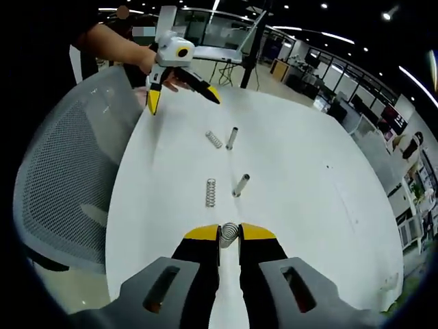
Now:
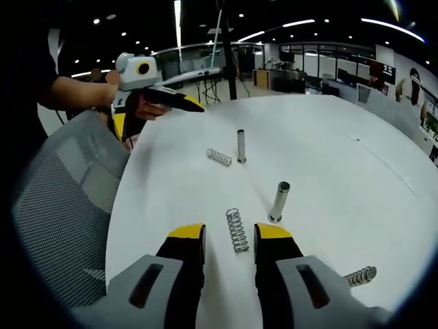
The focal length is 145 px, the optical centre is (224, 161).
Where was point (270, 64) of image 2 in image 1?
[294, 60]
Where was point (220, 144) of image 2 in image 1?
[218, 129]
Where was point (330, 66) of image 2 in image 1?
[349, 88]
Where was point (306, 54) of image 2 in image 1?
[332, 66]
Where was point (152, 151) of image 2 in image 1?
[164, 115]
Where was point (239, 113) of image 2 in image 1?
[242, 104]
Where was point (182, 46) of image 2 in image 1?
[216, 10]
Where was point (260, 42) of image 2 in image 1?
[293, 36]
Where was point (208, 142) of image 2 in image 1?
[209, 125]
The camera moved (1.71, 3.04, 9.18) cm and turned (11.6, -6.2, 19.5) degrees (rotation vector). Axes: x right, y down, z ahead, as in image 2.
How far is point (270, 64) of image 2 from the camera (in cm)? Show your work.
In image 1: (294, 60)
Lens distortion: too large to triangulate
Depth ≈ 439.3 cm
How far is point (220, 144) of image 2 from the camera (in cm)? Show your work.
In image 1: (218, 129)
Lens distortion: small
Corrected for the turn = (218, 129) rotated by (-11.6, 6.2, -19.5) degrees = (228, 159)
Disparity in y = 159 - 144 = 15 px
Pixels from centre = 159 - 161 = -2 px
Depth = (focal length × move down - pixels from centre × move ahead) / disparity = (145 × 3.04 - (-2) × 9.18) / 15 = (440.8 - (-18.36)) / 15 = 459.16 / 15 = 30.6 cm
